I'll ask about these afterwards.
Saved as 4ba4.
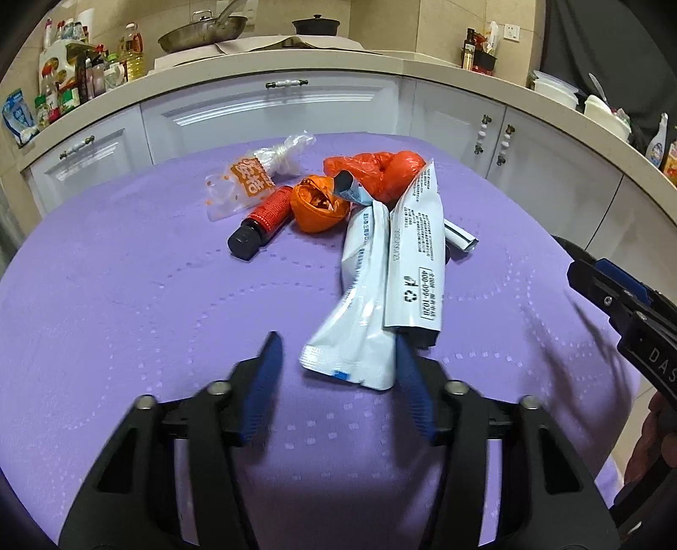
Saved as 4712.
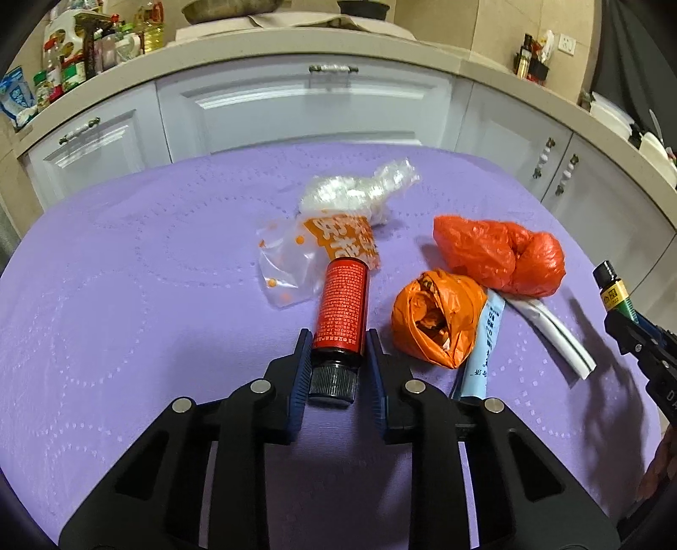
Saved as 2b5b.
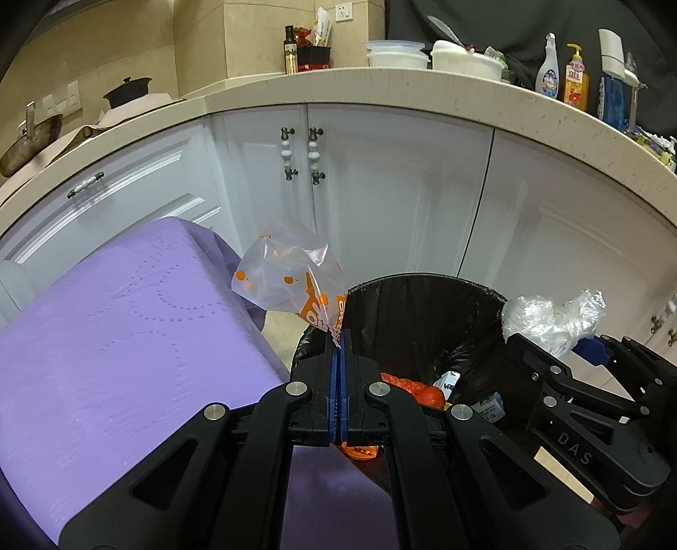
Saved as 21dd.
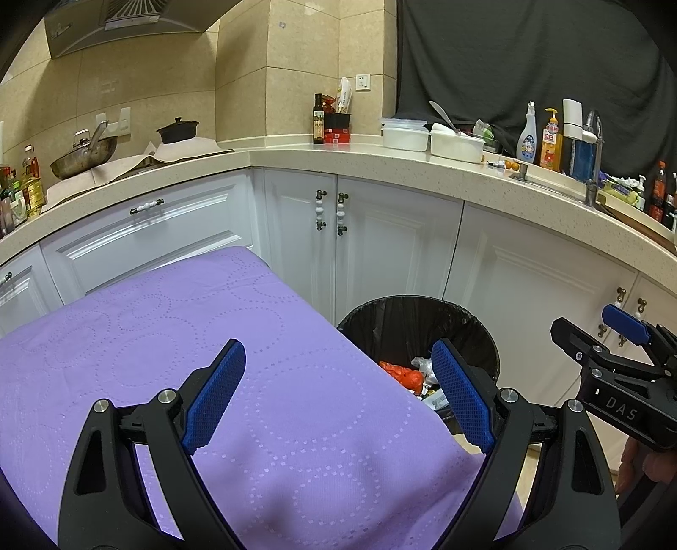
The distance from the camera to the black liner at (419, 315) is five hundred millimetres.
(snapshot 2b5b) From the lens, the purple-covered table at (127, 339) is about one hundred sixty-one millimetres away.
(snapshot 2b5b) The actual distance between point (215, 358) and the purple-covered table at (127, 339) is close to ninety-five millimetres.
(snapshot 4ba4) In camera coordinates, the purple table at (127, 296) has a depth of one hundred forty-four millimetres.
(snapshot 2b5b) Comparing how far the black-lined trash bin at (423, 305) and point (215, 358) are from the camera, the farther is the black-lined trash bin at (423, 305).
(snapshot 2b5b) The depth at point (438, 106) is two hundred seventy-four millimetres.
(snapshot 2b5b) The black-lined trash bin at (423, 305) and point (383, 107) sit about three hundred three millimetres from each other.
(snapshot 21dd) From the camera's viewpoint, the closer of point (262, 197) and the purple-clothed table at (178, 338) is the purple-clothed table at (178, 338).
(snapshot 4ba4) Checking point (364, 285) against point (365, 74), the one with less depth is point (364, 285).
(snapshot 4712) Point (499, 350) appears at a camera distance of one hundred thirty-three millimetres.
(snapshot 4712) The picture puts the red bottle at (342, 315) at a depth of one hundred fifteen millimetres.
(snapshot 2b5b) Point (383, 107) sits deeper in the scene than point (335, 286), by two hundred twenty millimetres.
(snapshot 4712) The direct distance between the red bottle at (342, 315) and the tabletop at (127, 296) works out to one hundred forty-eight millimetres.
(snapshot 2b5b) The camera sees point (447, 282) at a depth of three hundred twelve millimetres.
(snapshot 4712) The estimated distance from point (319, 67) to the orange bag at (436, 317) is five hundred eighty-eight millimetres.
